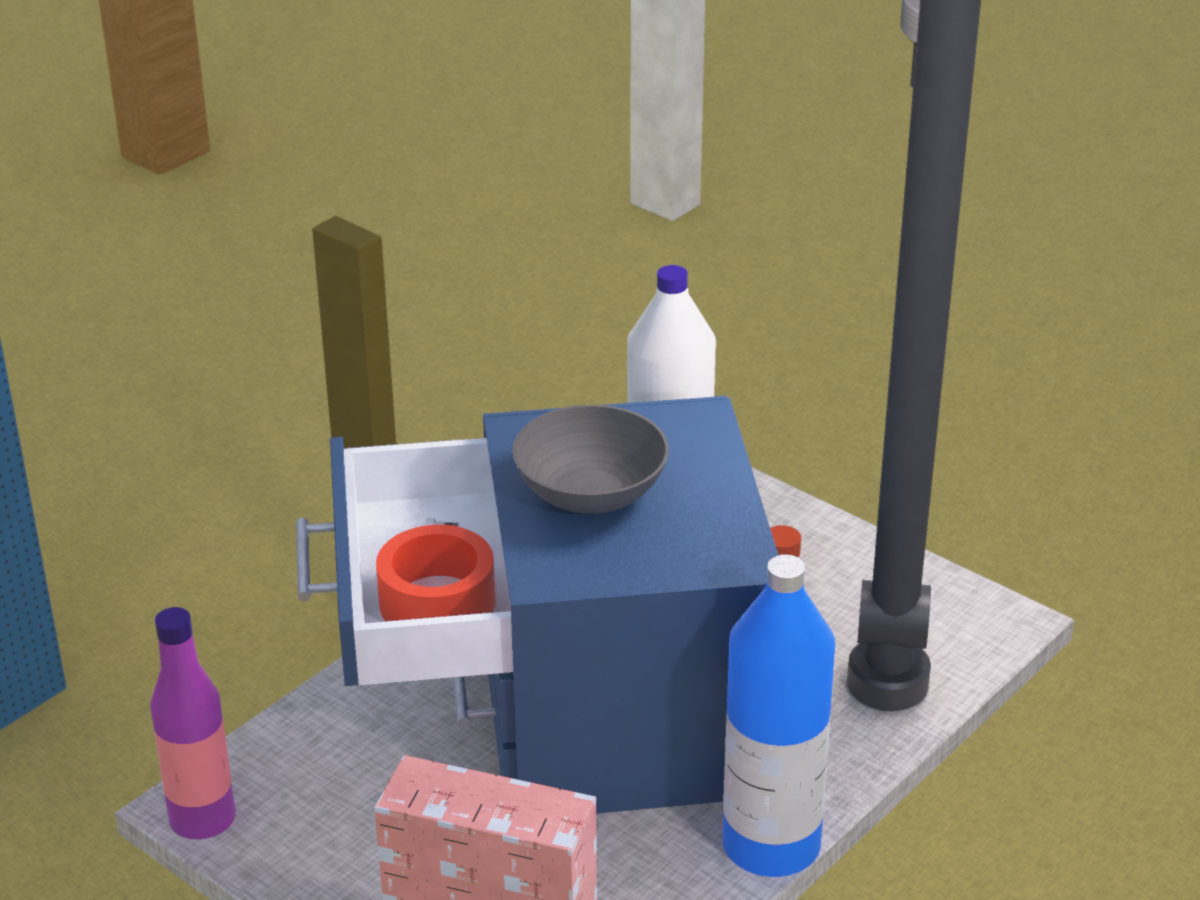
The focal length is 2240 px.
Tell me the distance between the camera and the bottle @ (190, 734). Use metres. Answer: ~1.9 m
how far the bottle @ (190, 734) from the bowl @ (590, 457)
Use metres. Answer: ~0.4 m
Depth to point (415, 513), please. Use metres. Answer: ~2.1 m
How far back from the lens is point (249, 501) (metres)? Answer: ~3.9 m
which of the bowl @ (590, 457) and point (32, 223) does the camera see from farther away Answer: point (32, 223)
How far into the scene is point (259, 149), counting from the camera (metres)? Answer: ~4.9 m
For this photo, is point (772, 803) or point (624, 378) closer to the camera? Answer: point (772, 803)
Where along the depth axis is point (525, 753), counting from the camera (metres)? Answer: ~2.0 m
